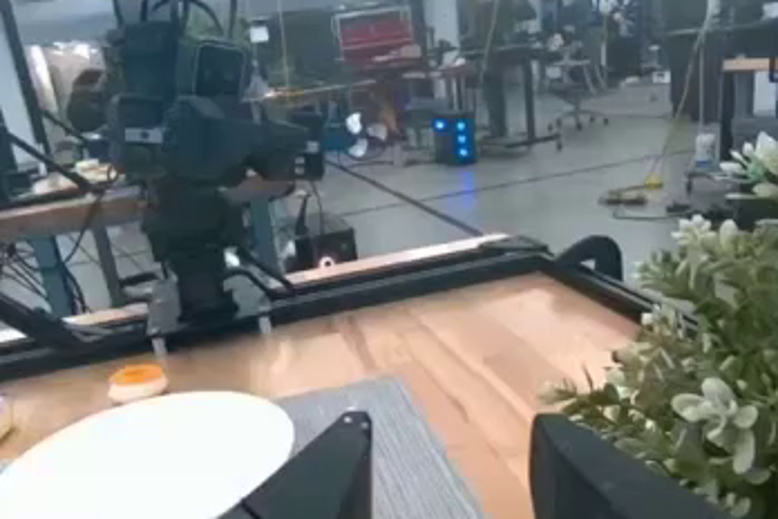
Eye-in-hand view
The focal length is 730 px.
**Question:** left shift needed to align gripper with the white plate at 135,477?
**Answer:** yes

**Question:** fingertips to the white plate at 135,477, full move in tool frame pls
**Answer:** left: 0.174 m, down: 0.202 m, forward: 0.337 m

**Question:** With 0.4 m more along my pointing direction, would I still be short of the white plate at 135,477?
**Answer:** no

